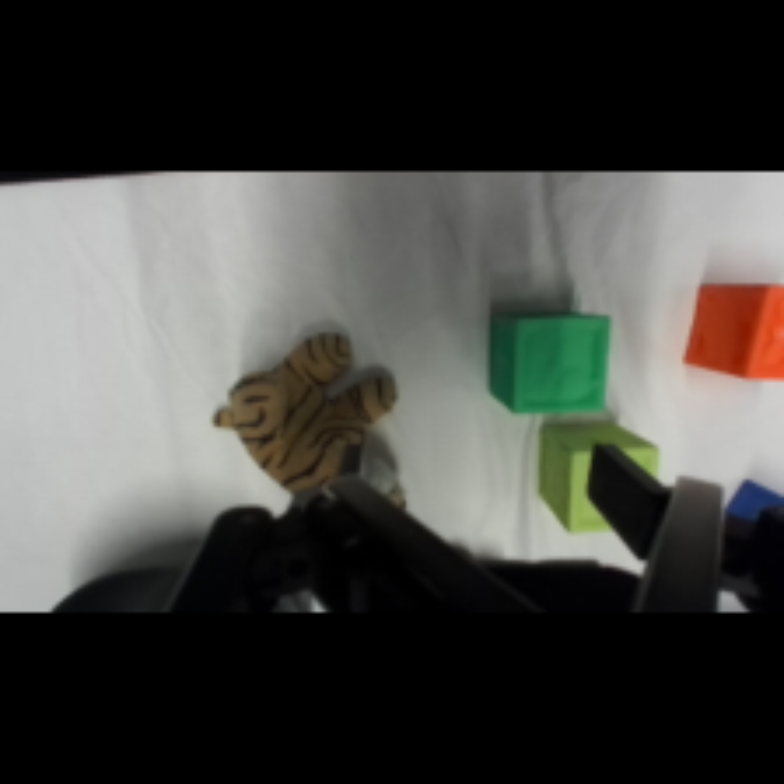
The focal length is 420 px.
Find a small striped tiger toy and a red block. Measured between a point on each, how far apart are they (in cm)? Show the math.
Small striped tiger toy: pixel (306, 418), depth ≈ 25.6 cm
Red block: pixel (740, 327), depth ≈ 26.1 cm
Offset in the image plane ≈ 27.3 cm
Depth offset = 26.1 − 25.6 = 0.5 cm
Straight-line distance = √(offset in the image plane² + depth offset²) = √(27.3² + 0.5²) = 27.3 cm
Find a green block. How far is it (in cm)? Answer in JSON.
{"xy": [551, 358], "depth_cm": 24.7}
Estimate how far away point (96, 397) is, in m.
0.287
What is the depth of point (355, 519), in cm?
9.7
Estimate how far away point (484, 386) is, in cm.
29.9
